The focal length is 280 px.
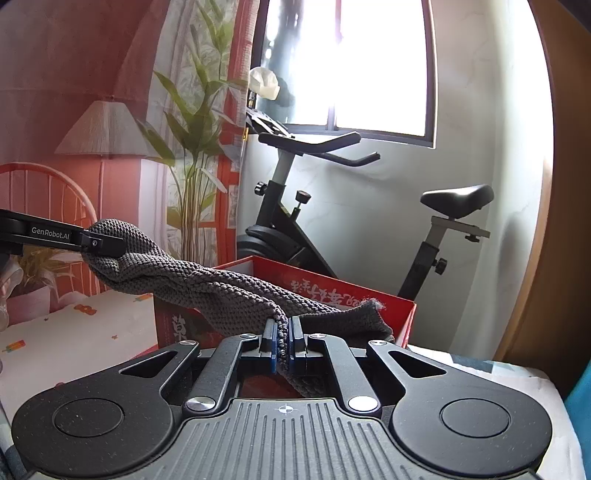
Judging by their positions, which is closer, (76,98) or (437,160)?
(76,98)

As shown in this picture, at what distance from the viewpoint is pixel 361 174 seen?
110.7cm

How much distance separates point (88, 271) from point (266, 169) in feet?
3.27

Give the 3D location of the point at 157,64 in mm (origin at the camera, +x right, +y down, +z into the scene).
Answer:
(-308, -473, 499)

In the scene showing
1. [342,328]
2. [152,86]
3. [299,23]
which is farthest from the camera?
[299,23]

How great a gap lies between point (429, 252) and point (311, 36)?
1.36 m

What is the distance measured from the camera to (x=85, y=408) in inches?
1.91

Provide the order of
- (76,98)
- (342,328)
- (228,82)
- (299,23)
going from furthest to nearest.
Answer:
(299,23)
(228,82)
(76,98)
(342,328)

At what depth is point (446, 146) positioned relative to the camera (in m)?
0.91

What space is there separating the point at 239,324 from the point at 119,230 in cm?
15.9

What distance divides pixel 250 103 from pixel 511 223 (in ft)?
4.46

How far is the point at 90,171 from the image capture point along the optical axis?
45.3 cm

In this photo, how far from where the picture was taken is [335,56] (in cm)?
112.8

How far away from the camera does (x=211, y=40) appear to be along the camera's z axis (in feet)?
1.98

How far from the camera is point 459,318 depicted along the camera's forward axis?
1015mm

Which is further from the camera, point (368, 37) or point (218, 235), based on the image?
point (368, 37)

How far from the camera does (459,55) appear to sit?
75.5 centimetres

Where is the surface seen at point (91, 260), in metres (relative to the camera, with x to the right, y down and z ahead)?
(-0.178, 0.003, 0.210)

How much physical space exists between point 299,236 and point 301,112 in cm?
79.8

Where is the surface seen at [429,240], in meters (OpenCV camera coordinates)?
(0.456, -0.051, 0.775)

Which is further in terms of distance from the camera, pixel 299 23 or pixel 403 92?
pixel 299 23

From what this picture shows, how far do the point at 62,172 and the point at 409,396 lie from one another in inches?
23.99

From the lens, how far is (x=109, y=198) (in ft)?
1.68
